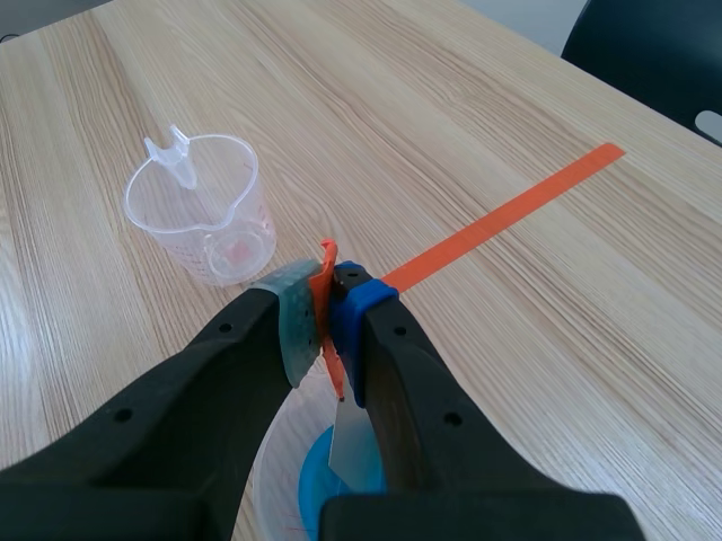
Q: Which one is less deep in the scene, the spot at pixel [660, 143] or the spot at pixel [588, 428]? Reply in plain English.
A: The spot at pixel [588, 428], by the look of it.
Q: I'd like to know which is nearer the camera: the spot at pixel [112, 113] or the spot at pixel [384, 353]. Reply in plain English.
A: The spot at pixel [384, 353], by the look of it.
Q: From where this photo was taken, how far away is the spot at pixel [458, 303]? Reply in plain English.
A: The camera is 31.7 centimeters from the spot at pixel [458, 303].
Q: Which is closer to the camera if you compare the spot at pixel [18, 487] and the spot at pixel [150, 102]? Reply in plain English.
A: Closer: the spot at pixel [18, 487]
